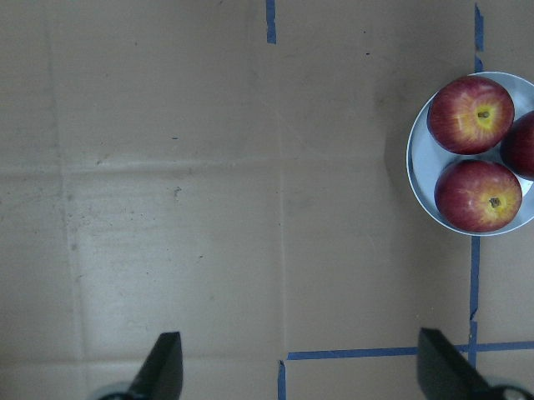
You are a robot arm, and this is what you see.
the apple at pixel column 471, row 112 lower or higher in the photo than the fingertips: higher
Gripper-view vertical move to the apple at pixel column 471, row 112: up
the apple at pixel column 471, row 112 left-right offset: 17.8 centimeters to the right
